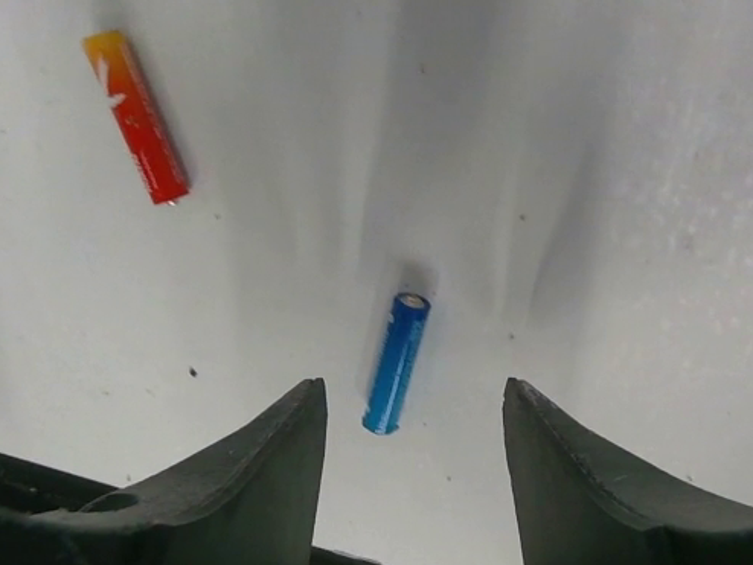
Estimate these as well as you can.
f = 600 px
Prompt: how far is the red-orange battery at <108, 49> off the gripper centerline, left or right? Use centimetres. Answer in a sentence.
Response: The horizontal offset in the image from the tool tip to the red-orange battery at <108, 49> is 7.6 cm left.

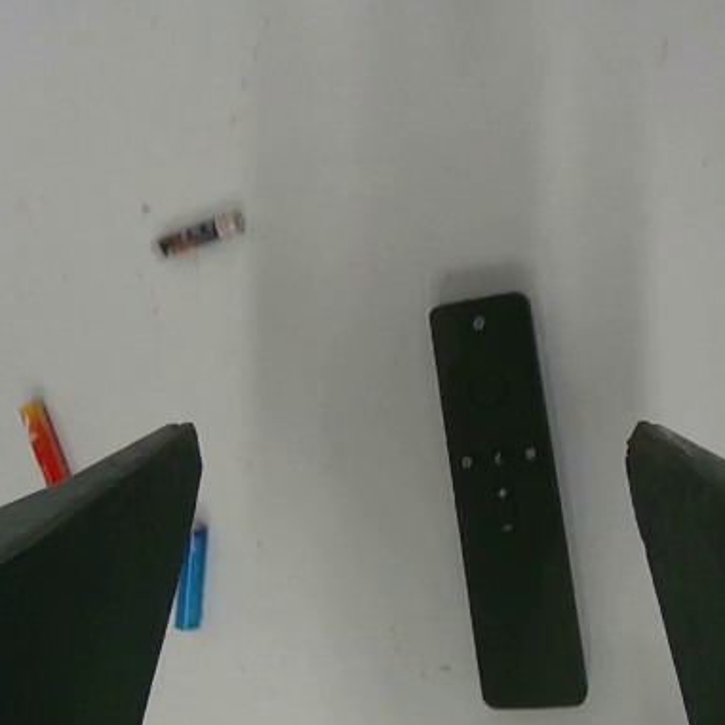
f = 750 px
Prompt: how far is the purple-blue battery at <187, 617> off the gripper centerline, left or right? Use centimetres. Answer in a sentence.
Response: The horizontal offset in the image from the tool tip to the purple-blue battery at <187, 617> is 9.6 cm left.

